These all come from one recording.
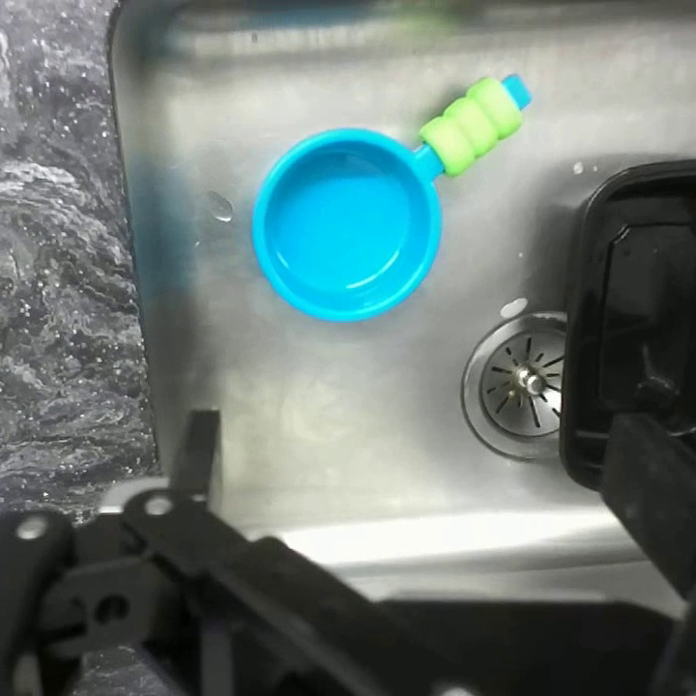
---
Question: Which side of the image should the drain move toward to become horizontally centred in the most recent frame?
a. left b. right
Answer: a. left

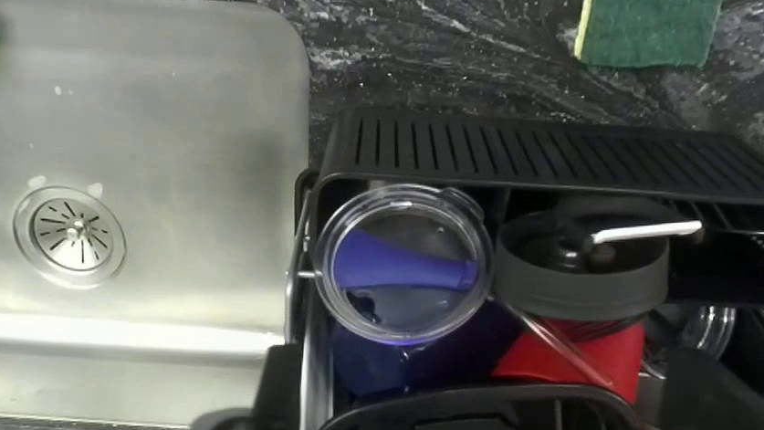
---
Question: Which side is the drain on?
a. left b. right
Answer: a. left

